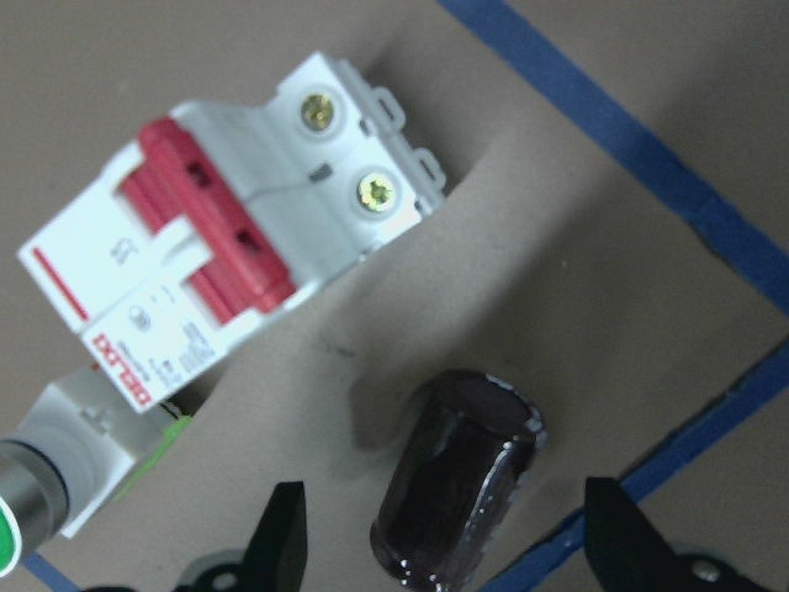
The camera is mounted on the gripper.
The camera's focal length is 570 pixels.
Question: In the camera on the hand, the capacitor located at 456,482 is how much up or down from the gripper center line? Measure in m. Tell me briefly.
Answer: Jog 0.017 metres up.

